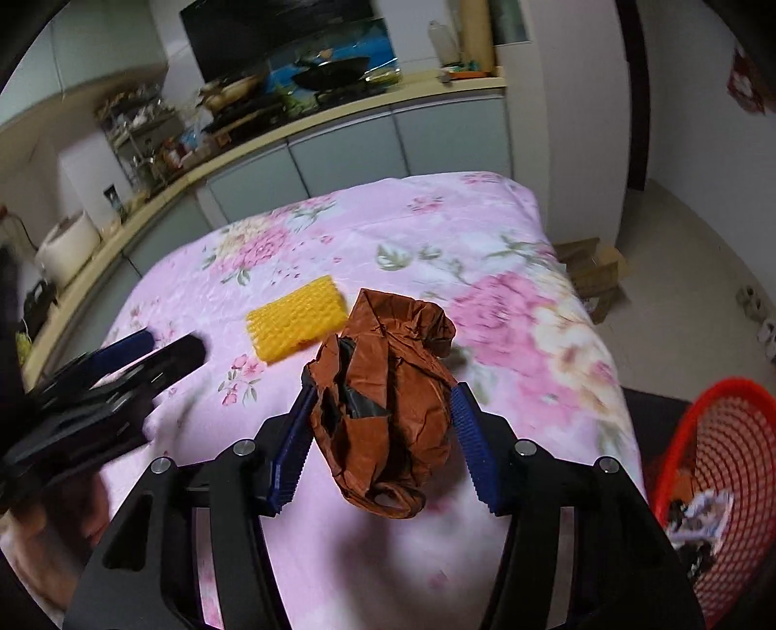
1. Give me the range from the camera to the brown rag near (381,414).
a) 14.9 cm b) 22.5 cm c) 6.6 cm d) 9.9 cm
d) 9.9 cm
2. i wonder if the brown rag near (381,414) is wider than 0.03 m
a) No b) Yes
b) Yes
